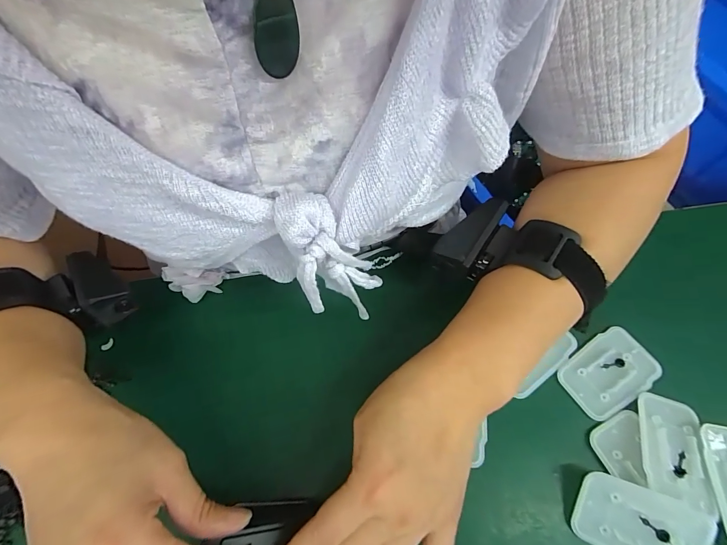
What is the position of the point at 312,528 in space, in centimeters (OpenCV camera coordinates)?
(-2.6, 13.3, 18.4)

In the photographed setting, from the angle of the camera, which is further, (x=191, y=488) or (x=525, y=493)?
(x=525, y=493)

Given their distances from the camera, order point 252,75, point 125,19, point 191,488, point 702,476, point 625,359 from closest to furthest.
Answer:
1. point 125,19
2. point 252,75
3. point 191,488
4. point 702,476
5. point 625,359

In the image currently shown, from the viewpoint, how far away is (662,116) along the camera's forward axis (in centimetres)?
19.4

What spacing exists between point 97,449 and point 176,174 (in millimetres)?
134

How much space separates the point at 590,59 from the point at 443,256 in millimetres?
127

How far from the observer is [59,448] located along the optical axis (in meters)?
0.166

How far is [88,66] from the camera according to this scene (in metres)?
0.131

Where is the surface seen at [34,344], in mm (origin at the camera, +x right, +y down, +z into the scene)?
(-182, 40, 195)

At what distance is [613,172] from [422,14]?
0.171m

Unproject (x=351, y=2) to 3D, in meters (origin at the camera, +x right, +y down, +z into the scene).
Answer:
(-0.004, -0.099, 0.130)

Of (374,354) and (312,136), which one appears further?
(374,354)

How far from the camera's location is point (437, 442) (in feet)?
0.606

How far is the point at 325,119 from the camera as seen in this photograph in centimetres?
15.3

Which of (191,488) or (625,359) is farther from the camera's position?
(625,359)

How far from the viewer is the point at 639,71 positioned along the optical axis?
0.176 metres

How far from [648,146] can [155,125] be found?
254mm

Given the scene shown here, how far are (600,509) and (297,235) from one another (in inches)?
9.47

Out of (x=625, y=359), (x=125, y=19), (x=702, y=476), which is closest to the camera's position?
(x=125, y=19)

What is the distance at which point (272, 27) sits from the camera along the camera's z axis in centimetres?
13.3

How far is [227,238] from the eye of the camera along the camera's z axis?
0.591 ft

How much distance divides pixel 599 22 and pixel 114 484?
30.4 centimetres

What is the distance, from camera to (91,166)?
0.484 feet
